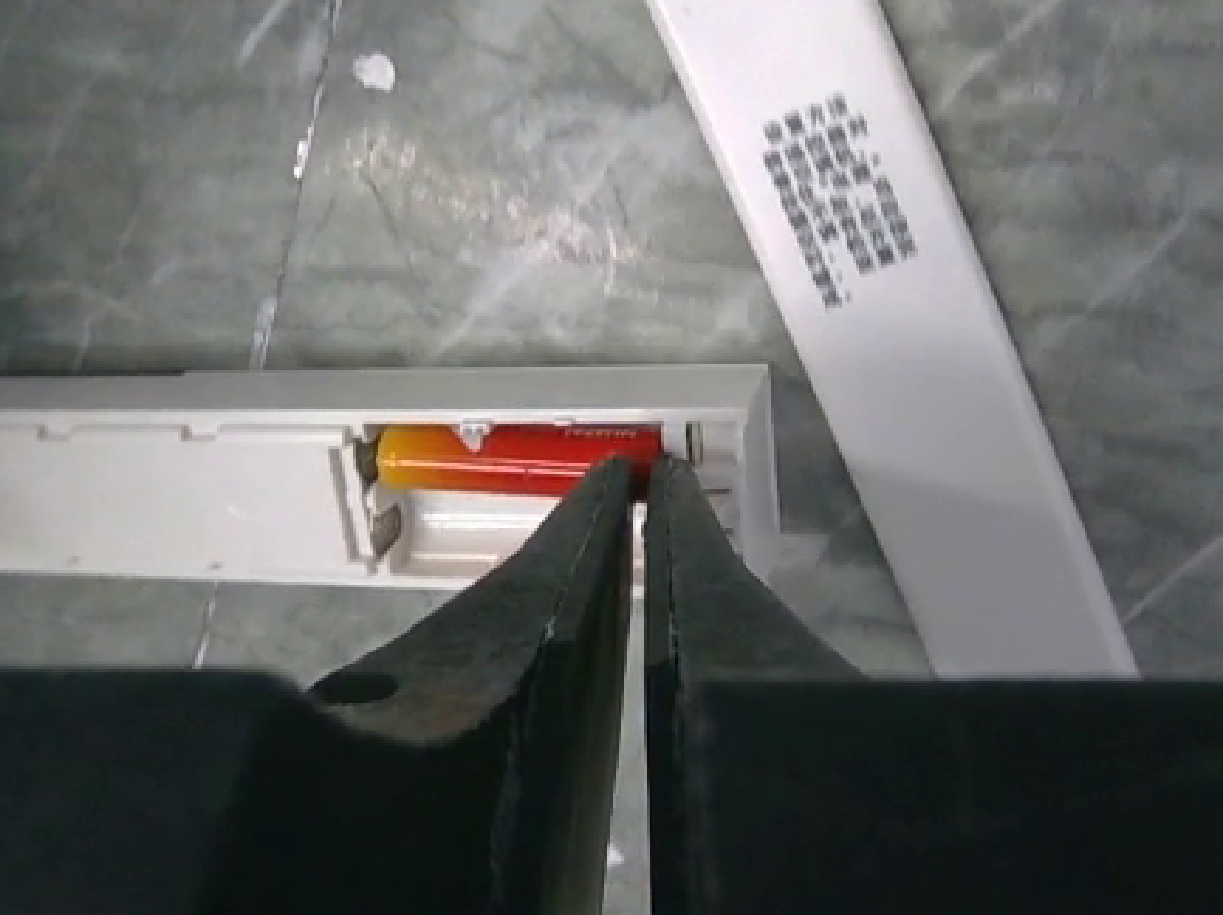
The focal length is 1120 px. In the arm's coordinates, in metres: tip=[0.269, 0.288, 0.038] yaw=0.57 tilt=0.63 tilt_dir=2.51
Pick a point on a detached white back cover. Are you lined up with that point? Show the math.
Detached white back cover: pixel (775, 29)
Spot straight below the gripper: (689, 420)
Error right in the image ≈ 0.013 m
Error up in the image ≈ 0.058 m
Image right, in the arm's axes = (cos(yaw), sin(yaw)) = (cos(0.57), sin(0.57)) = (0.842, 0.540)
Image up, in the arm's axes = (-sin(yaw), cos(yaw)) = (-0.540, 0.842)
Move = error right · image right + error up · image up = 0.013 · (0.842, 0.540) + 0.058 · (-0.540, 0.842) = (-0.020, 0.056) m
New position = tip + move = (0.269, 0.288) + (-0.020, 0.056) = (0.249, 0.344) m
Distance to move = √((-0.020)² + 0.056²) = 0.059 m
Lined up (within 0.02 m)? 0.059 ≥ 0.02, so no
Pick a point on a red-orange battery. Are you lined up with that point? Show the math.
Red-orange battery: pixel (523, 458)
Spot straight below the gripper: (689, 420)
Error right in the image ≈ -0.019 m
Error up in the image ≈ -0.001 m
Image right, in the arm's axes = (cos(yaw), sin(yaw)) = (cos(0.57), sin(0.57)) = (0.842, 0.540)
Image up, in the arm's axes = (-sin(yaw), cos(yaw)) = (-0.540, 0.842)
Move = error right · image right + error up · image up = -0.019 · (0.842, 0.540) + (-0.001) · (-0.540, 0.842) = (-0.015, -0.011) m
New position = tip + move = (0.269, 0.288) + (-0.015, -0.011) = (0.254, 0.277) m
Distance to move = √((-0.015)² + (-0.011)²) = 0.019 m
Lined up (within 0.02 m)? 0.019 < 0.02, so yes
